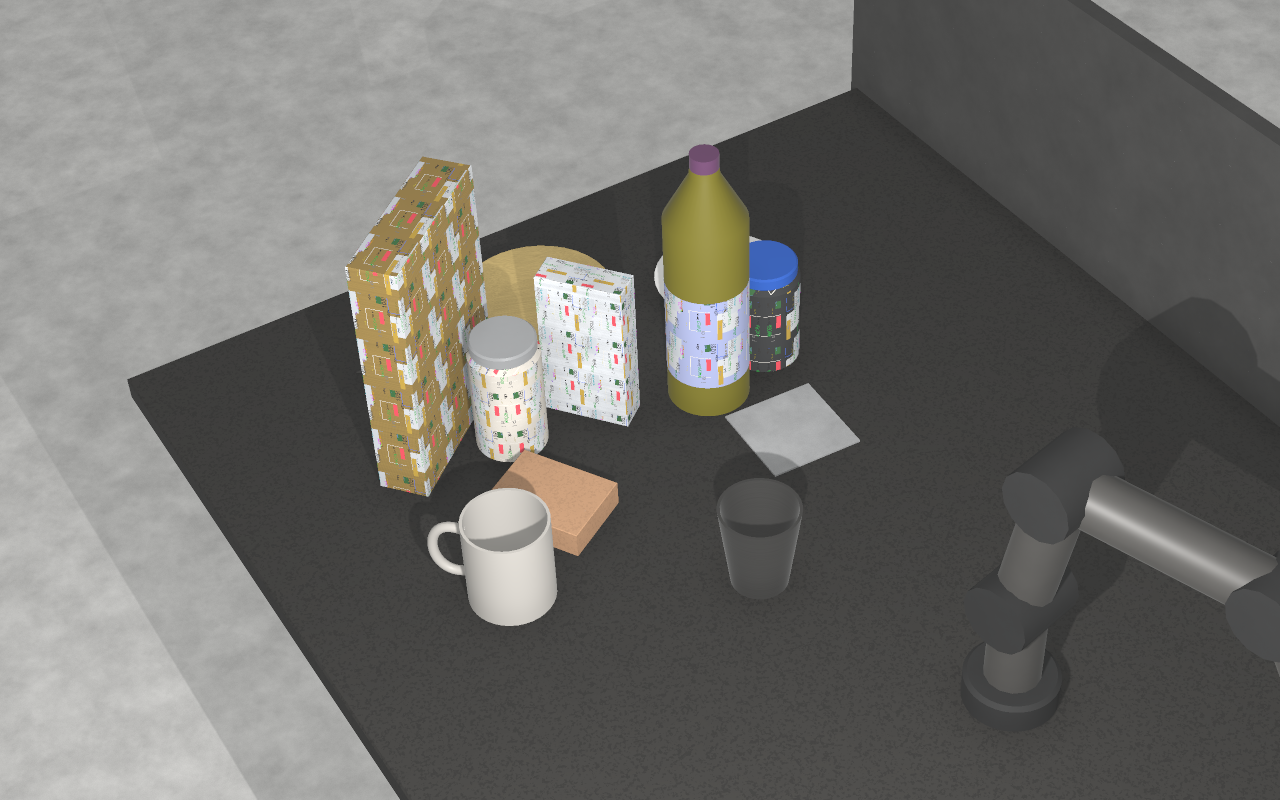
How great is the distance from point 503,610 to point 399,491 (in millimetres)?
222

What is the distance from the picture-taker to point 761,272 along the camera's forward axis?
2.275 meters

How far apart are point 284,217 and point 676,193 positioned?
5.520 feet

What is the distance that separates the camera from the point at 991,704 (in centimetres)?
196.6

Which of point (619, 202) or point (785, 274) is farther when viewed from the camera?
point (619, 202)

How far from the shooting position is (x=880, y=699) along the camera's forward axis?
2016 millimetres

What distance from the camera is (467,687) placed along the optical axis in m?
2.045

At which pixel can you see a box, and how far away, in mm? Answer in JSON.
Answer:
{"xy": [419, 322], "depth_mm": 2113}

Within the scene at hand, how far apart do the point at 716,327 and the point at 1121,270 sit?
49.0cm

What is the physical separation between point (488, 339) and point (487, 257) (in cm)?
34.5

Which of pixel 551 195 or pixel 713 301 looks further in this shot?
pixel 551 195

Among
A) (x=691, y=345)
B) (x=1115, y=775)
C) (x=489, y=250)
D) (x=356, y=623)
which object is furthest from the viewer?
(x=489, y=250)

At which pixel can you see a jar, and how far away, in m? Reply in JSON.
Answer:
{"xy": [773, 305], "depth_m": 2.284}

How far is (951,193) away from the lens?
2575mm

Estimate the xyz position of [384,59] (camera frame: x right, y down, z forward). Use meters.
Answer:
(-0.476, -0.635, 4.058)

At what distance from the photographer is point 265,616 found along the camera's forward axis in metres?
3.043

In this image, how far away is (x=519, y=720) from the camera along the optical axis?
2.014m

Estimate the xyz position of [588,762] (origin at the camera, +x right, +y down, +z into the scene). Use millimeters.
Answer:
(-47, 329, 1975)

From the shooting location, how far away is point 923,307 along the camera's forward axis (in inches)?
95.45
